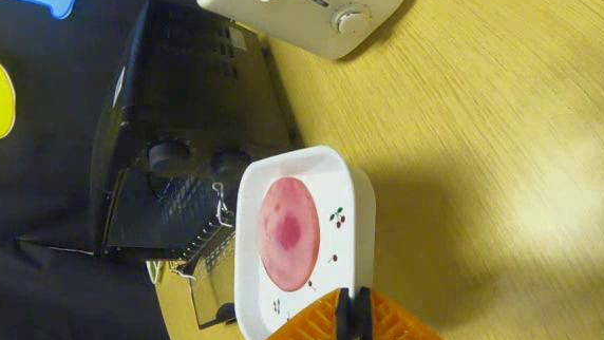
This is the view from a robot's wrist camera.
As for the white plate at (356,212) and the surface at (159,108), the farther away is the surface at (159,108).
From the viewpoint of this photo, the toaster oven at (175,137) is 10.9 inches away.
Between the surface at (279,35) and the wooden table at (576,116), the nearer to the camera turns out to be the wooden table at (576,116).
The image puts the surface at (112,163) at a depth of 10.8 inches.
